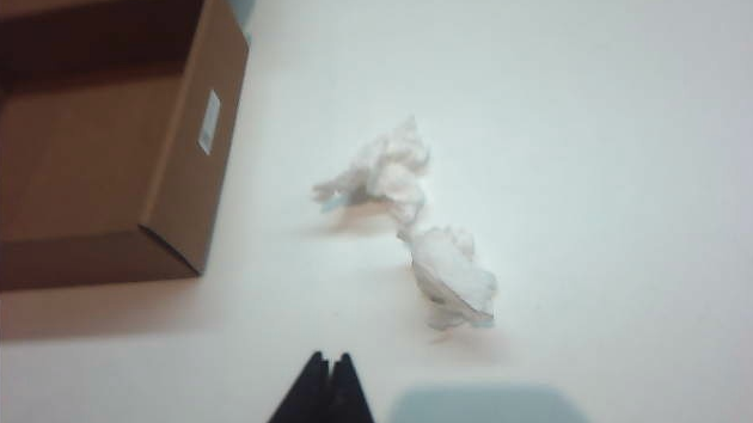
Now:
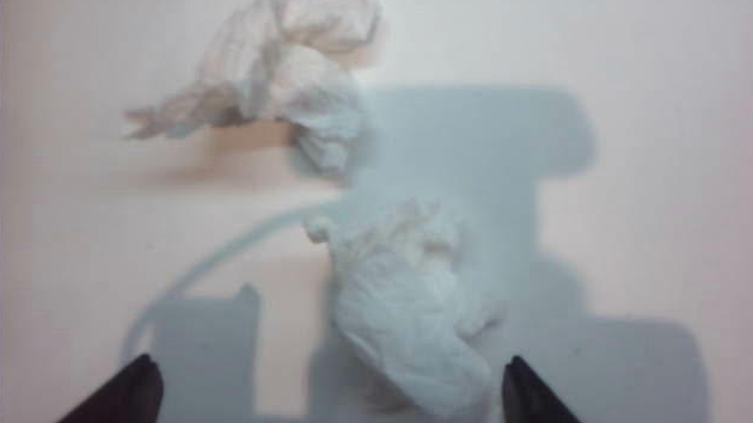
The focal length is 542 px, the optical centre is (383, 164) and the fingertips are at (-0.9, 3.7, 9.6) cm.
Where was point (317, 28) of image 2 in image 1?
[401, 154]
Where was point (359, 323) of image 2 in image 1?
[424, 257]
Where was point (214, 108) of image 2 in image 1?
[356, 183]
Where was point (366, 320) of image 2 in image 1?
[428, 255]
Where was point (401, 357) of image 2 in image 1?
[445, 270]
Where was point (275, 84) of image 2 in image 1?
[381, 177]
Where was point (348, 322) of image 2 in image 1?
[419, 257]
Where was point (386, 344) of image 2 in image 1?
[438, 264]
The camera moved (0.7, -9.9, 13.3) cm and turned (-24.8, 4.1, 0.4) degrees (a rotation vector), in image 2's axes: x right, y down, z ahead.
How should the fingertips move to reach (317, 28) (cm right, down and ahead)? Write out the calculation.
In image 1: (401, 154)
Lens distortion: small
Without the rotation = (401, 154) rotated by (24.8, -4.1, -0.4) degrees = (360, -99)
Shift in y = -99 - 28 = -127 px
Pixels from centre = -99 - 164 = -263 px
Depth = (focal length * move down - pixels from centre * move ahead) / shift = (542 * (-9.9) - (-263) * 13.3) / (-127) = (-5365.8 - (-3497.9)) / (-127) = -1867.9 / (-127) = 14.7 cm
Right of the camera = (x - centre x) * depth / focal length = (317 - 383) * 14.7 / 542 = -1.8 cm
Down from the camera = (y - centre y) * depth / focal length = (28 - 164) * 14.7 / 542 = -3.7 cm
Offset = (right, down, depth) - fingertips = (-1.8, -3.7, 14.7) - (-0.9, 3.7, 9.6) = (-0.9, -7.4, 5.1) cm
Would closing now pinch that exact spot? no
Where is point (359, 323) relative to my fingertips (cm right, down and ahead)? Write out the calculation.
In image 1: (424, 257)
Lens distortion: small
Without the rotation = (424, 257) rotated by (24.8, -4.1, -0.4) degrees = (385, 18)
Shift in y = 18 - 323 = -305 px
Pixels from centre = 18 - 164 = -146 px
Depth = (focal length * move down - pixels from centre * move ahead) / shift = (542 * (-9.9) - (-146) * 13.3) / (-305) = (-5365.8 - (-1941.8)) / (-305) = -3424 / (-305) = 11.2 cm
Right of the camera = (x - centre x) * depth / focal length = (359 - 383) * 11.2 / 542 = -0.5 cm
Down from the camera = (y - centre y) * depth / focal length = (323 - 164) * 11.2 / 542 = 3.3 cm
Offset = (right, down, depth) - fingertips = (-0.5, 3.3, 11.2) - (-0.9, 3.7, 9.6) = (0.4, -0.4, 1.6) cm
Would closing now pinch that exact spot? no
